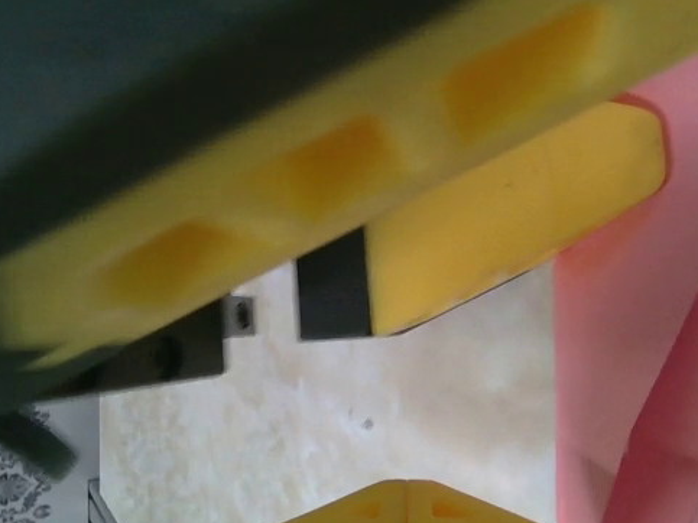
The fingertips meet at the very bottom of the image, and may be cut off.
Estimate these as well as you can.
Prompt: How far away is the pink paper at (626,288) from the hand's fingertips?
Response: 59mm

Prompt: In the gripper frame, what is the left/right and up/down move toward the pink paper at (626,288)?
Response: right: 43mm, up: 25mm

